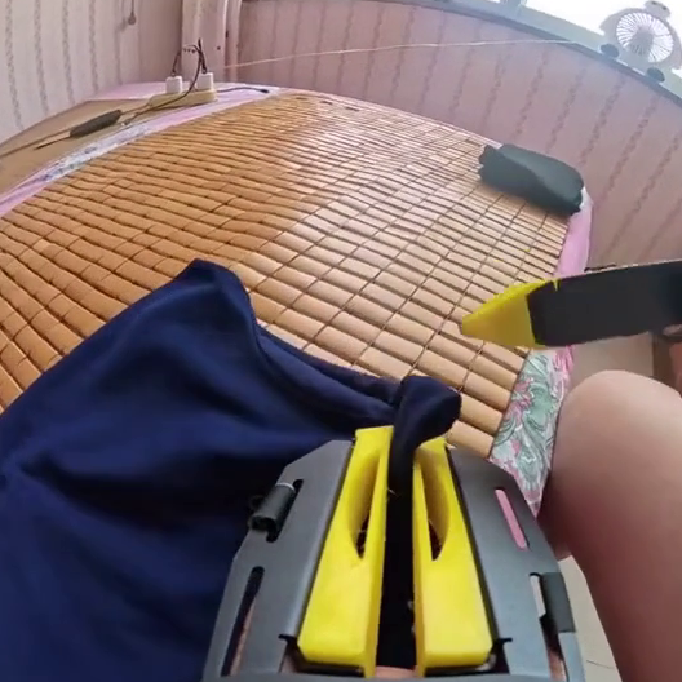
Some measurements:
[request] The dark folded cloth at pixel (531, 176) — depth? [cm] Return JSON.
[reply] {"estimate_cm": 50.1}
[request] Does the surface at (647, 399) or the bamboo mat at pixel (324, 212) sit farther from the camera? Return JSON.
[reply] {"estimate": "bamboo mat at pixel (324, 212)"}
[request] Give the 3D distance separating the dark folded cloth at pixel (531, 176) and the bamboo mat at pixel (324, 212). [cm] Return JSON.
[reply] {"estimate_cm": 33.5}
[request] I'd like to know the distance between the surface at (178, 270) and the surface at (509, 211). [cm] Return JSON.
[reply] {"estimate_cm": 43.4}
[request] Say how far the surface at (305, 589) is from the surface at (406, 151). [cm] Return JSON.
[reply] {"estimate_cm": 69.0}
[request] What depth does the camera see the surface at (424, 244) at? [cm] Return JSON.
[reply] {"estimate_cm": 39.2}
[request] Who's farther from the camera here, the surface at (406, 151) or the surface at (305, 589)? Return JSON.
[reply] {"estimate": "surface at (406, 151)"}
